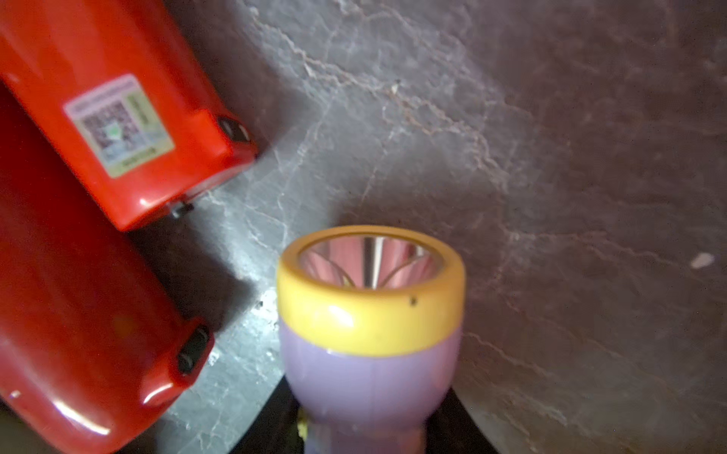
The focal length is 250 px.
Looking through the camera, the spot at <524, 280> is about 0.092 m away.
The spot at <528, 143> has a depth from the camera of 0.084 m.
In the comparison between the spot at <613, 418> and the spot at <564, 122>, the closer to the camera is the spot at <564, 122>.
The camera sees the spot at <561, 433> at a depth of 0.104 m.
